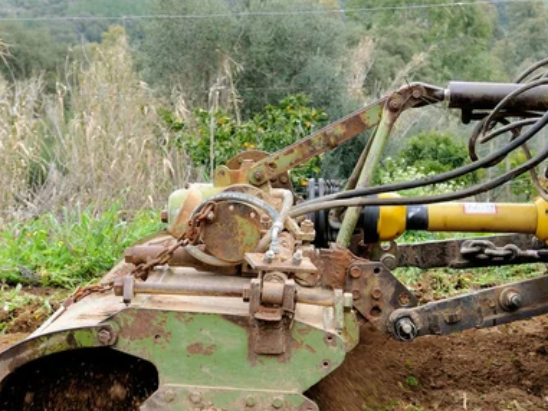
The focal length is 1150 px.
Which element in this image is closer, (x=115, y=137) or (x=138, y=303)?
(x=138, y=303)

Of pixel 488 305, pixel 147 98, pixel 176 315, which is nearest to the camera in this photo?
pixel 176 315

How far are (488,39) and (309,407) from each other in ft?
73.0

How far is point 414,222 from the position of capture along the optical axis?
5615 millimetres

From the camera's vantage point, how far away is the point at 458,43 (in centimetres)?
2447

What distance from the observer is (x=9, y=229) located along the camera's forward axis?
9804 millimetres

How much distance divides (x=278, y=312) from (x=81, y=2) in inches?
1139

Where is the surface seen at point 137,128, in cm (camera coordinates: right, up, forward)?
(-147, 83, 1251)

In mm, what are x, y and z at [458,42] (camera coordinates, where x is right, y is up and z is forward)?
(3906, 3463, 24520)

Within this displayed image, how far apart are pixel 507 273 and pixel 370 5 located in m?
18.7

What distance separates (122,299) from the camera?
433 centimetres

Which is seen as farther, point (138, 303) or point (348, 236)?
point (348, 236)

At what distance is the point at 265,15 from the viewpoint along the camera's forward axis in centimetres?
1708

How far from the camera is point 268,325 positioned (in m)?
4.12

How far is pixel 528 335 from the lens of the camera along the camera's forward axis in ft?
21.2

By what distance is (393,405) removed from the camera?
512cm

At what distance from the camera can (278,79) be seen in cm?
1645

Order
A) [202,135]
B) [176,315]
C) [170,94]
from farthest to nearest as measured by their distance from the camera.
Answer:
[170,94]
[202,135]
[176,315]

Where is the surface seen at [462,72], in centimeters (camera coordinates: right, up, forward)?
(383, 270, 2349)

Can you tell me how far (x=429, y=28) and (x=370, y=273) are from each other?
21.0 metres

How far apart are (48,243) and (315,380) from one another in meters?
5.06

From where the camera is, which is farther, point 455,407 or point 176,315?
point 455,407

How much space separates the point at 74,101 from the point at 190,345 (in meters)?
9.18
